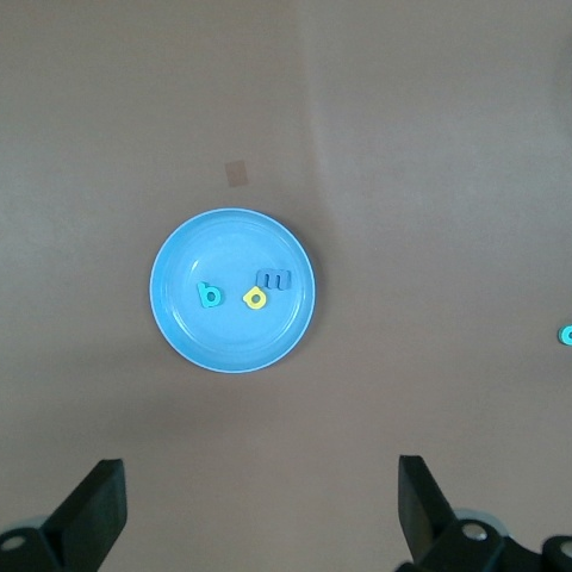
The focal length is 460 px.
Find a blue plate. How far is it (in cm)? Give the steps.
Position in the image: (230, 327)
Opposite edges: (150, 290), (315, 290)
Apparent size = 315 - 150 = 165 px
Actual size ≈ 19.8 cm
Distance from the camera = focal length · actual size / apparent size = 460 · 19.8 / 165 = 55.2 cm
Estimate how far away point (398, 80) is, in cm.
55.1
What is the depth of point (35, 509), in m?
0.605
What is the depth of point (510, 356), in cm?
58.0
